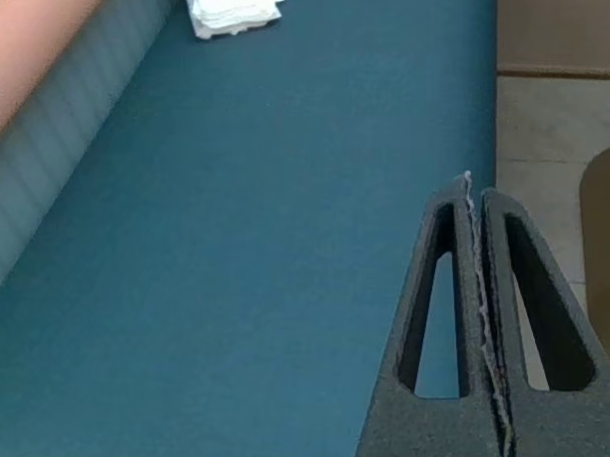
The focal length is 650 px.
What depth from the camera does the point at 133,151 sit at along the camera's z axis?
877mm

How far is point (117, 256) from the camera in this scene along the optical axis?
0.76 m

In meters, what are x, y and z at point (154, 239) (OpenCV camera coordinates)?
(-0.165, 0.012, 0.765)

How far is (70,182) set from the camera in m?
0.85

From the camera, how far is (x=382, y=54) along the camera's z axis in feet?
3.10

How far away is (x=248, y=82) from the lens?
37.09 inches

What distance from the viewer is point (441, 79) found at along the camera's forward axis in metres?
0.88

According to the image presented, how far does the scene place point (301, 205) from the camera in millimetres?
765

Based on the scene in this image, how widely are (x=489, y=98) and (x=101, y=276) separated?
0.54 meters

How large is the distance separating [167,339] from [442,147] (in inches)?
15.29

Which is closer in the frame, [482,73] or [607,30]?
[482,73]

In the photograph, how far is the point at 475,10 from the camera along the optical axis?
1.00 meters

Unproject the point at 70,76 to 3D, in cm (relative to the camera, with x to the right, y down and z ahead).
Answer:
(-28.9, -19.2, 86.9)

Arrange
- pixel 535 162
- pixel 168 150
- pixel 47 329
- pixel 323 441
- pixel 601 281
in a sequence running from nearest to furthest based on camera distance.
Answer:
pixel 323 441
pixel 47 329
pixel 168 150
pixel 601 281
pixel 535 162

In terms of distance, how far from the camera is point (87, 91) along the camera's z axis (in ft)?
2.95

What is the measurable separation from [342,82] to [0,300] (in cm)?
49.5

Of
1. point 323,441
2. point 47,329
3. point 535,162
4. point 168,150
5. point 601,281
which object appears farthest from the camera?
point 535,162

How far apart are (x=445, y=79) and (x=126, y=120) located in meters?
0.44

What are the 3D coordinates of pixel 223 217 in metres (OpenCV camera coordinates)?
(-0.091, -0.014, 0.771)

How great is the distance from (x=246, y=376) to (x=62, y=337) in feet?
0.66

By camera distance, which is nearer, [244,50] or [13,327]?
[13,327]

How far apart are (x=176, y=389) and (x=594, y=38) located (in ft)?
4.44
